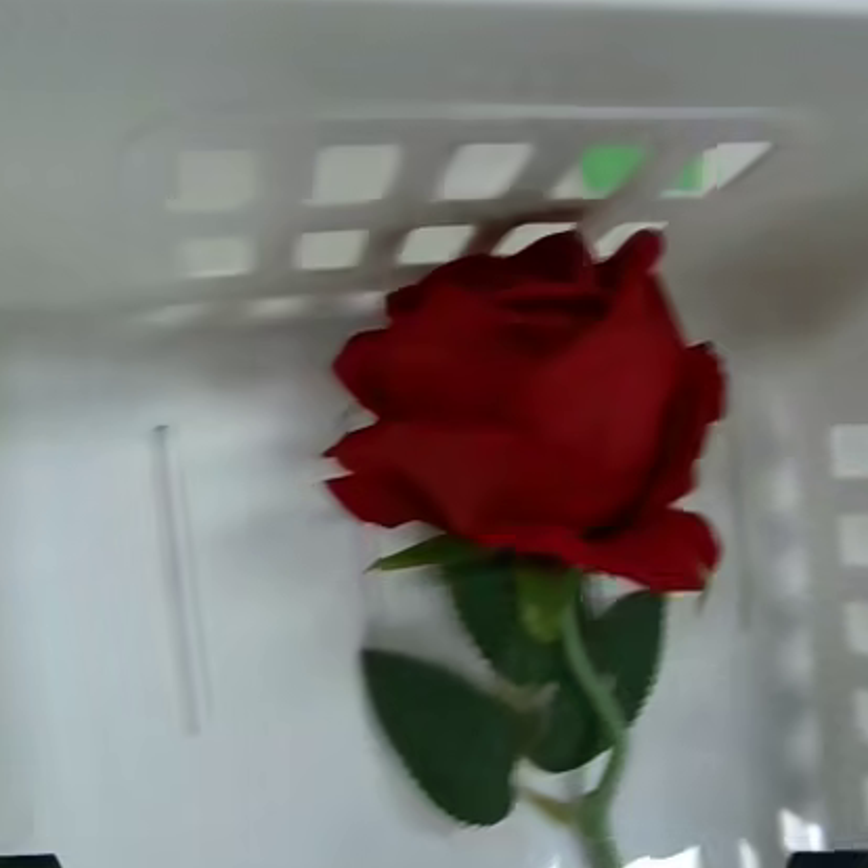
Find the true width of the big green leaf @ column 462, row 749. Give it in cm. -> ~2.6 centimetres
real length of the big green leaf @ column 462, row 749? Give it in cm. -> ~5.4 centimetres
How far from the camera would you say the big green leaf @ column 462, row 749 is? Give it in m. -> ~0.212 metres
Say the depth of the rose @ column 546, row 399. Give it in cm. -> ~17.0 centimetres
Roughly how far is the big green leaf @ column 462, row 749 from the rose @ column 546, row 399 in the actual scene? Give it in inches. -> ~3.8 inches
